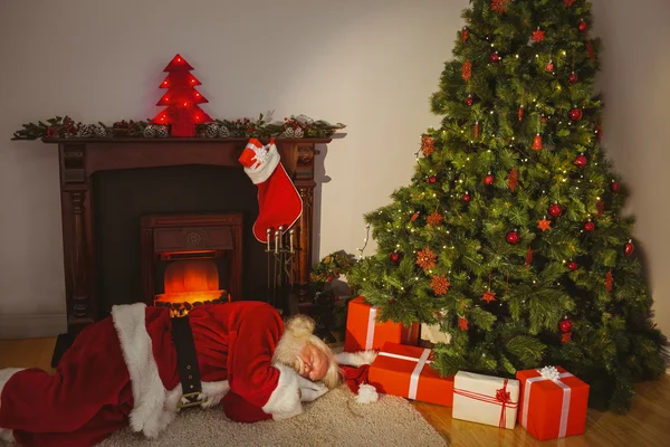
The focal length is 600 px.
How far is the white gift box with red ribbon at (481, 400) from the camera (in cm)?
269.9
